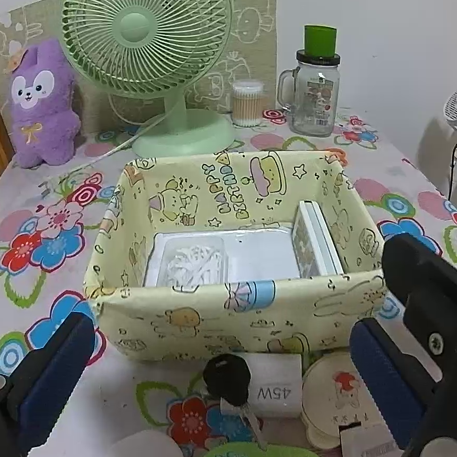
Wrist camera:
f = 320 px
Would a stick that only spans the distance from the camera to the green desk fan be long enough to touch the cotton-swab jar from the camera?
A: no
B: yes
A
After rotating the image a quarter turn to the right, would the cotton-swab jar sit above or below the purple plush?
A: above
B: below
B
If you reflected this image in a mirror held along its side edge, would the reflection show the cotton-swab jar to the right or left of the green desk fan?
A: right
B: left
B
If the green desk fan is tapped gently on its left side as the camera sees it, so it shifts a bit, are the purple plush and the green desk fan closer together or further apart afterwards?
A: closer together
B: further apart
B
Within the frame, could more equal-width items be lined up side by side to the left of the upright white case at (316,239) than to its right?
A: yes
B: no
A
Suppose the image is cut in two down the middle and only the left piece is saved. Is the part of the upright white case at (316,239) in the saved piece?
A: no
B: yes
A
